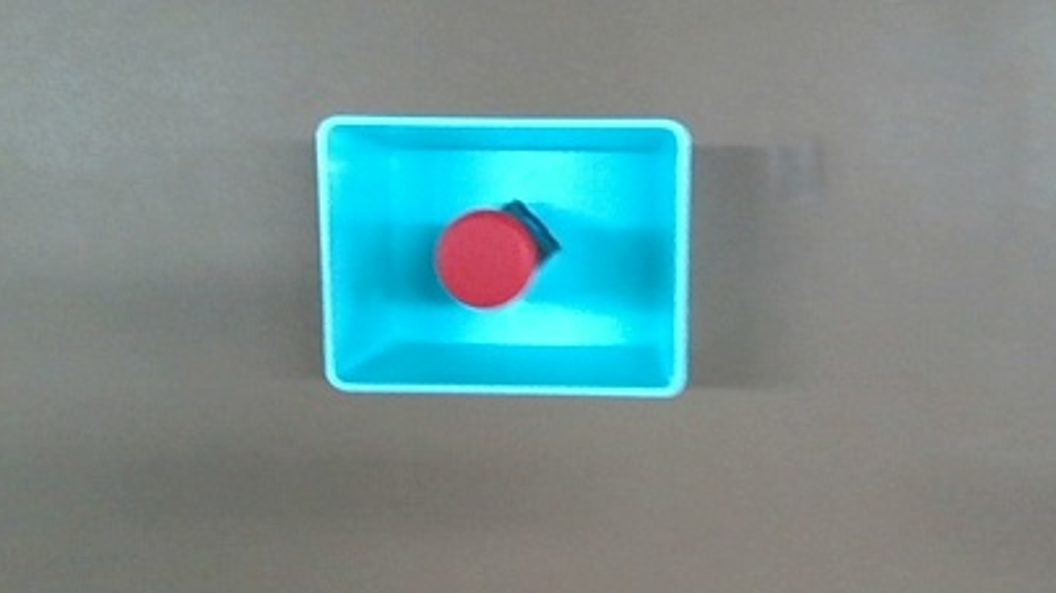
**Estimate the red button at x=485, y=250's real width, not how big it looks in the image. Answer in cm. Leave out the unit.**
4

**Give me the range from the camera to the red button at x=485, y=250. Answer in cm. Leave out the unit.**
39

